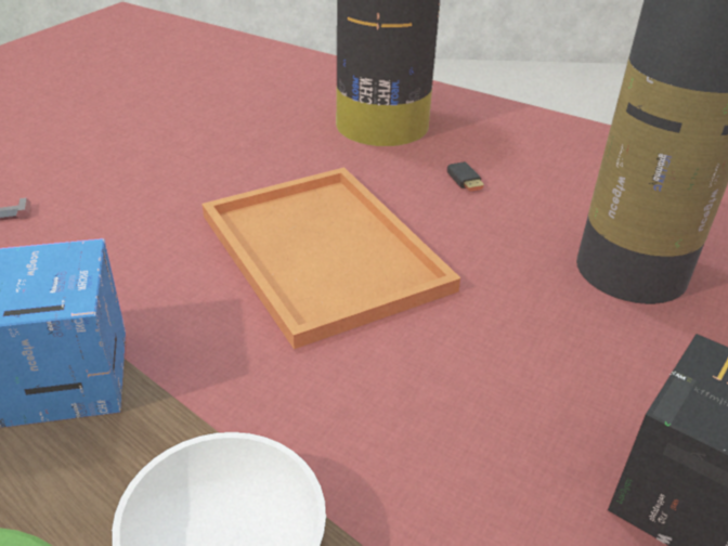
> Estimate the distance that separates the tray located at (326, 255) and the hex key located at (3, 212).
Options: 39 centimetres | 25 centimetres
25 centimetres
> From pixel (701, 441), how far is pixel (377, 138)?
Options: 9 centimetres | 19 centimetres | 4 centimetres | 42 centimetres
42 centimetres
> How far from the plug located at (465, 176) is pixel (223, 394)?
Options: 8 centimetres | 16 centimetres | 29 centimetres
29 centimetres
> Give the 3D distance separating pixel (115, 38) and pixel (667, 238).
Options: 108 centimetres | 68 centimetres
68 centimetres
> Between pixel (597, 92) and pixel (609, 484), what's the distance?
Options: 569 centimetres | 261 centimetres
261 centimetres
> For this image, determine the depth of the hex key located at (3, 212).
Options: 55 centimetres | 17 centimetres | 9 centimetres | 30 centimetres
55 centimetres
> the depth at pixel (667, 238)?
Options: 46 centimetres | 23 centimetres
46 centimetres
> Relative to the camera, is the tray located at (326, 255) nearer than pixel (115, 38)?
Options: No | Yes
Yes
